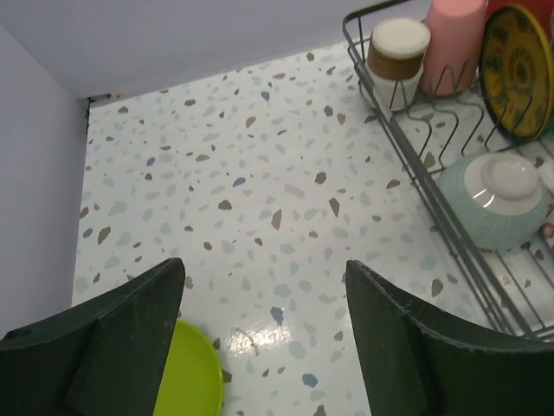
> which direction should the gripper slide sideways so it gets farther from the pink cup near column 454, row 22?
left
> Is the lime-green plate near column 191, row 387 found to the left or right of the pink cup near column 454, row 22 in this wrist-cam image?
left
